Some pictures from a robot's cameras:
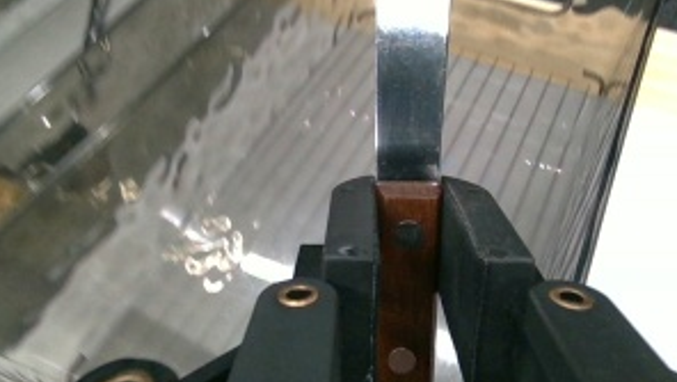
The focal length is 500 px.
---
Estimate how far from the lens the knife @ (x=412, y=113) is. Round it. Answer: Roughly 4 inches.
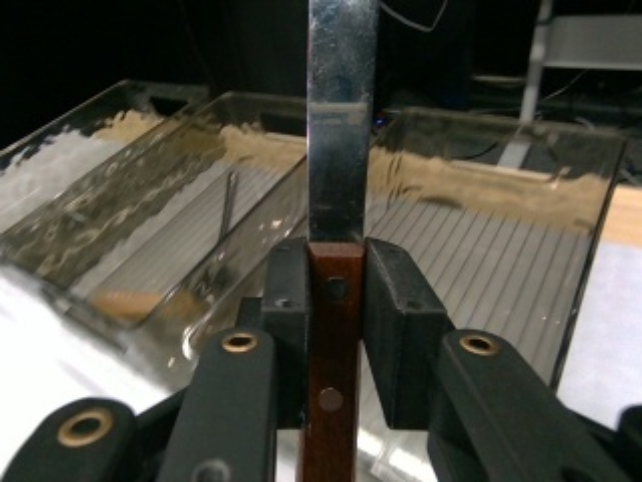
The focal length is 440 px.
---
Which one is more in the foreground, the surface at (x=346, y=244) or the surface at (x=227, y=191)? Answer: Pretty sure it's the surface at (x=346, y=244).
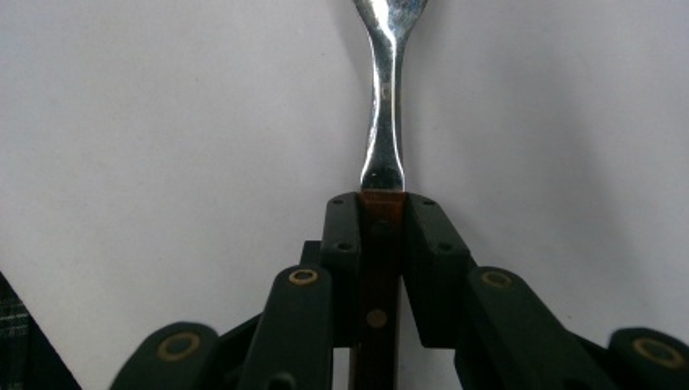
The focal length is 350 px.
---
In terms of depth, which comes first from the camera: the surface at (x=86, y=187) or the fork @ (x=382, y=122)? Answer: Pretty sure it's the fork @ (x=382, y=122).
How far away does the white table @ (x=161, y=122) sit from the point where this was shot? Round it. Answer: 4 inches or so.
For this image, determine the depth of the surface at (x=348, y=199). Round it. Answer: 4 inches.
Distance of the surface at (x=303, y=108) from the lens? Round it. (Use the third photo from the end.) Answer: I'd say 10 inches.
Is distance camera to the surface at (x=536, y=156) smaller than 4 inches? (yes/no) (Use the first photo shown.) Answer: no
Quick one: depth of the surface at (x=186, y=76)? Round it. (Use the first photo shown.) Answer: 8 inches from the camera.
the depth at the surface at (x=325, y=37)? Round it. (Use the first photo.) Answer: I'd say 11 inches.
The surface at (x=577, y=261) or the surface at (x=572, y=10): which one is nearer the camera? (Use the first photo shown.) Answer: The surface at (x=577, y=261) is closest.
